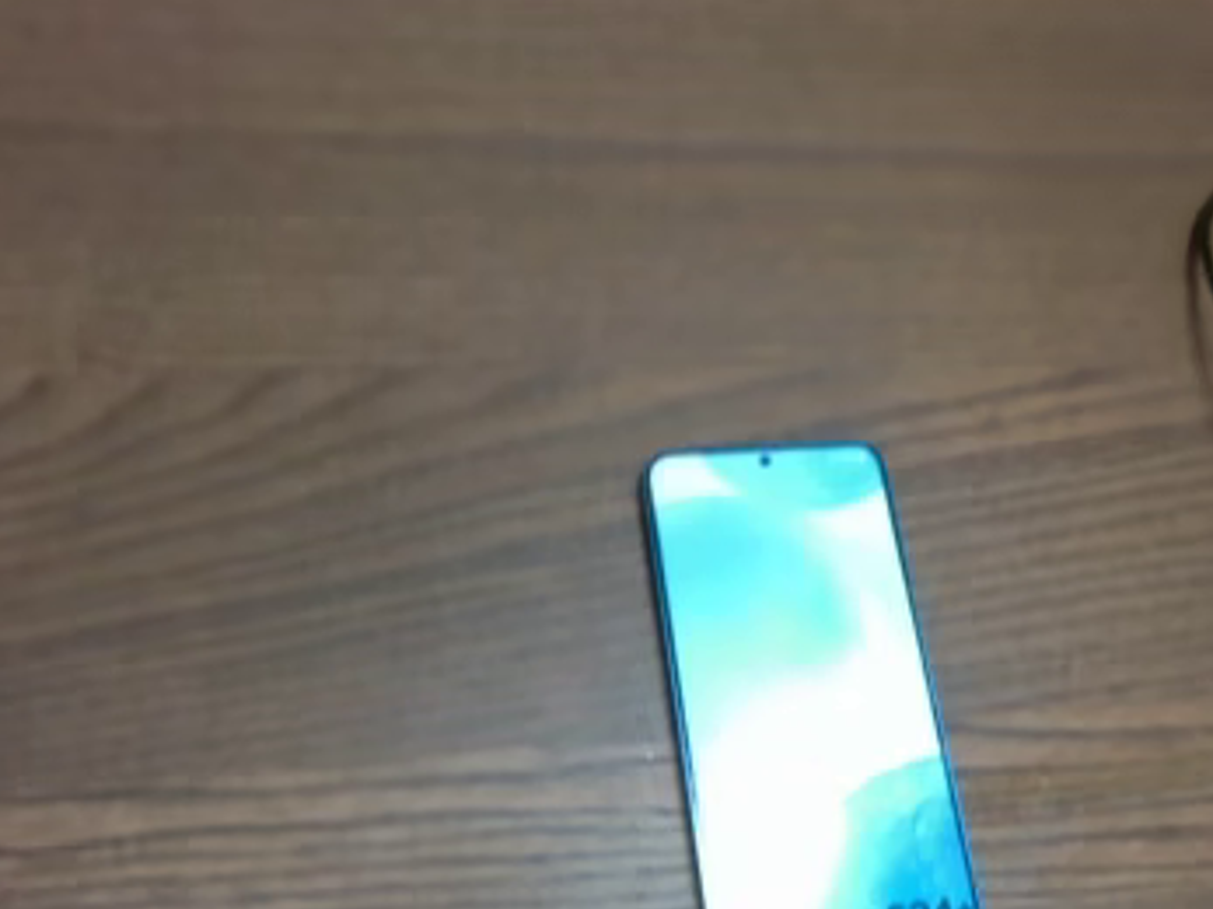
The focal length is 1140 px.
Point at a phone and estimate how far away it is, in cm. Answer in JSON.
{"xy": [805, 714], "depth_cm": 32.0}
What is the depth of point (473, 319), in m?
0.35
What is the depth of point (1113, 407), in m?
0.39
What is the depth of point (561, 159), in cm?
38.1
